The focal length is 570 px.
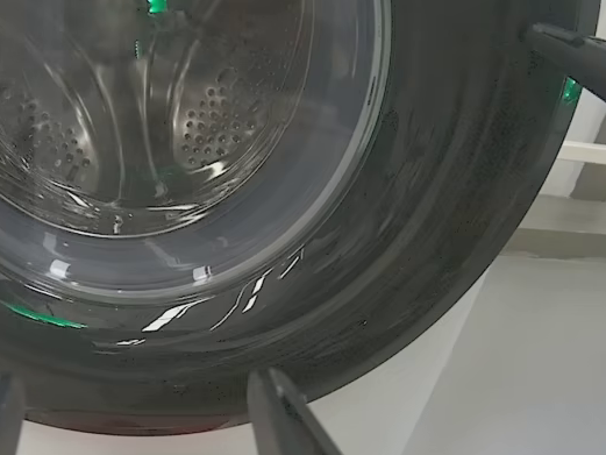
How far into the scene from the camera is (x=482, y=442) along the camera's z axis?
872 millimetres

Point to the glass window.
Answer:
(121, 91)

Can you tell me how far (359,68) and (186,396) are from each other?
0.258 m

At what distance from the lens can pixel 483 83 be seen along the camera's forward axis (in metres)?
0.402

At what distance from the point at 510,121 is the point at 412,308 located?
0.140m

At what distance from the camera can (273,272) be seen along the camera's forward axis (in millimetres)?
438

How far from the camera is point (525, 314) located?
4.288 feet

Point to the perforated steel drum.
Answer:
[212, 115]

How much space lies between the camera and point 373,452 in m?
0.499

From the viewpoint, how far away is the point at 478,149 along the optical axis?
418 mm

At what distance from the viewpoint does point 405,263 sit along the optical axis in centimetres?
44.1

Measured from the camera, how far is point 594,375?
1.157 metres

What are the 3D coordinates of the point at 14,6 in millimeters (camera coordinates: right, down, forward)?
(-176, -140, 344)

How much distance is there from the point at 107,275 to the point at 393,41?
247 mm

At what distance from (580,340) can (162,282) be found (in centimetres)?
109.3

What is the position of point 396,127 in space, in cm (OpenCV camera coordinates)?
(5.8, -6.4, 41.5)
